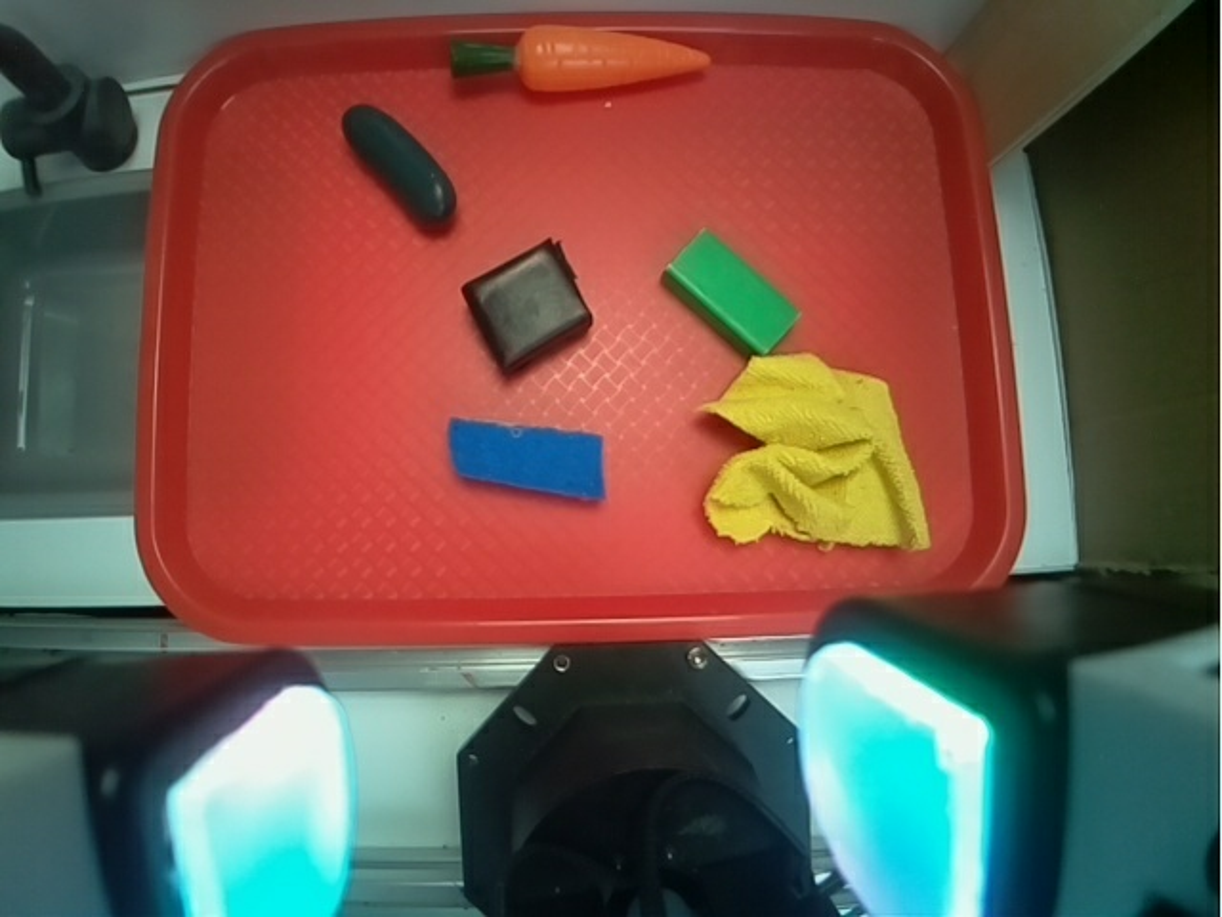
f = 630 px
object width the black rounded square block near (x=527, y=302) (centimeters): 4.6
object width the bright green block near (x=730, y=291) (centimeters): 3.3
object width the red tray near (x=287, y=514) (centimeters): 26.2
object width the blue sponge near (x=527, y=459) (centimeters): 2.9
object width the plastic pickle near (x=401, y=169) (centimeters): 2.6
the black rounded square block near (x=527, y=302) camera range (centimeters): 27.3
